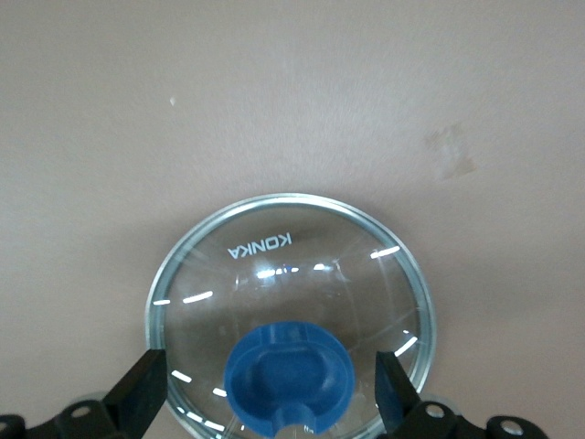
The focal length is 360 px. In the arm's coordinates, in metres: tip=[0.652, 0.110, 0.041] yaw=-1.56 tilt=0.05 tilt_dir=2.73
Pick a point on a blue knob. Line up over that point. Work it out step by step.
Blue knob: at (290, 378)
Spot straight below the gripper: (273, 357)
Offset right in the image ≈ 0.008 m
Offset up in the image ≈ -0.009 m
Image right, in the arm's axes = (cos(yaw), sin(yaw)) = (cos(-1.56), sin(-1.56)) = (0.011, -1.000)
Image up, in the arm's axes = (-sin(yaw), cos(yaw)) = (1.000, 0.011)
Move = offset right × image right + offset up × image up = 0.008 × (0.011, -1.000) + (-0.009) × (1.000, 0.011) = (-0.009, -0.008) m
New position = tip + move = (0.652, 0.110) + (-0.009, -0.008) = (0.643, 0.102) m
Length of the move = √((-0.009)² + (-0.008)²) = 0.012 m
Already lined up (within 0.02 m)? 0.012 < 0.02, so yes
